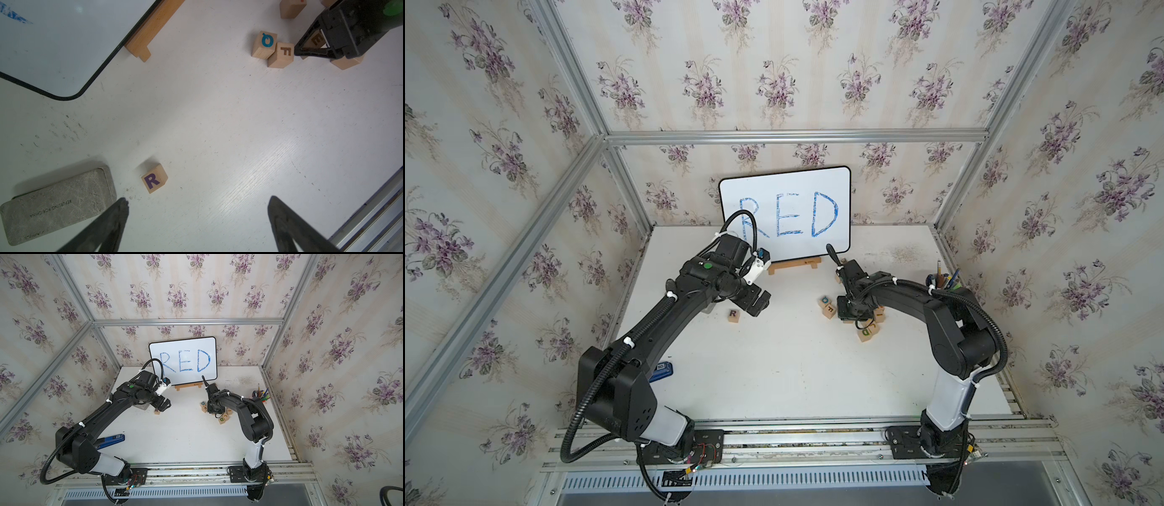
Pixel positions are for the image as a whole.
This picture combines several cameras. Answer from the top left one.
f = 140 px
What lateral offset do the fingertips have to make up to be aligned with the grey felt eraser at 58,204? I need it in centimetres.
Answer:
22.2 centimetres left, approximately.
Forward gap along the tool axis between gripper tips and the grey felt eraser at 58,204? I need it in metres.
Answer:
The grey felt eraser at 58,204 is 0.082 metres ahead.
